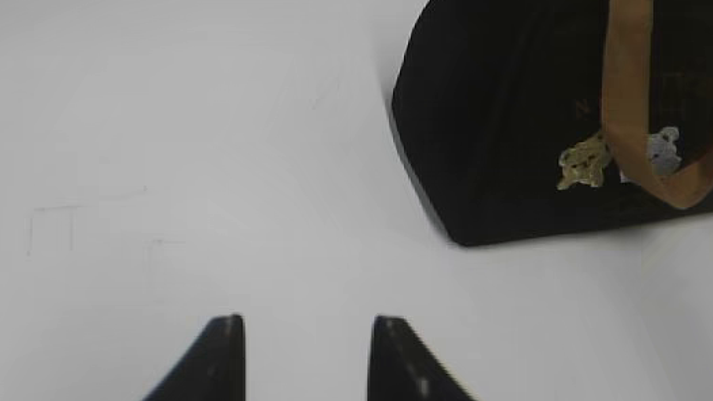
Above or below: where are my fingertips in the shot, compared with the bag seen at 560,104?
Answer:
below
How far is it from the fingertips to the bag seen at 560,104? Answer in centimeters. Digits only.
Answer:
32.5
